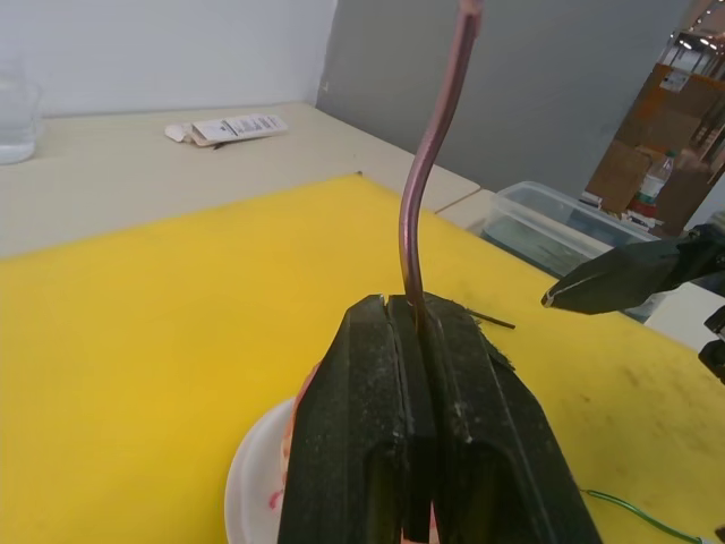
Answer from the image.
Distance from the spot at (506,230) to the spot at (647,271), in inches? 13.4 inches
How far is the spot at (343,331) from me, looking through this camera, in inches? 2.9 inches
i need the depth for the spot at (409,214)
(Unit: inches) 3.6 inches
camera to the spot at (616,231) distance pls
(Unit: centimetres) 56.4 centimetres
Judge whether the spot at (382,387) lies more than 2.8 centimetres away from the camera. Yes
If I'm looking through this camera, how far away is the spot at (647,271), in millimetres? 162 millimetres
